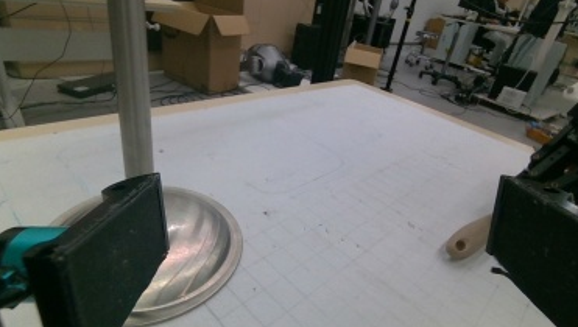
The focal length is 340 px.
Q: Compared with the surface at (493,273), is the surface at (211,259) farther from the camera? Answer yes or no.
A: No.
Q: Are the camera and the surface at (184,295) separated by more than 6.7 in? Answer yes or no.
A: Yes.
Q: How far from the camera would you say the surface at (312,31) is, in inches? Number only.
A: 116.0
Q: Which is farther away in this picture, the surface at (435,326) or the surface at (447,3)?
A: surface at (447,3)
Q: Straight-line distance, the surface at (435,326) to the surface at (447,3), in inches? Number only.
A: 159.2
Q: The surface at (424,245) is less than 6 in from camera, true? Answer yes or no.
A: No.
